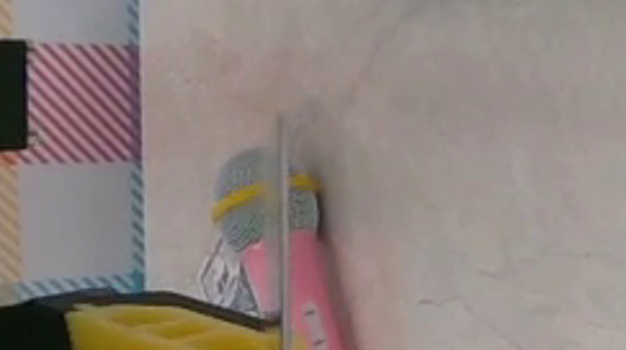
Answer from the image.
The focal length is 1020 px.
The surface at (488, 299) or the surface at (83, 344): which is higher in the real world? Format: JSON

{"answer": "surface at (83, 344)"}

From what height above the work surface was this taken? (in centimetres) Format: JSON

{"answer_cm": 24.4}

